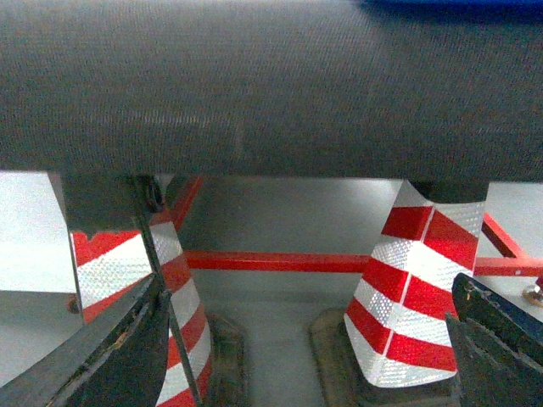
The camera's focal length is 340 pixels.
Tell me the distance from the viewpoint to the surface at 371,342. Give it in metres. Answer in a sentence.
The range from the camera to the surface at 371,342 is 0.664 m.
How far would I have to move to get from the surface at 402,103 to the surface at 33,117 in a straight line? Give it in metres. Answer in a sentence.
The direct distance between the surface at 402,103 and the surface at 33,117 works out to 0.156 m.
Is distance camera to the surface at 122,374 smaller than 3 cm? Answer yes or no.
no
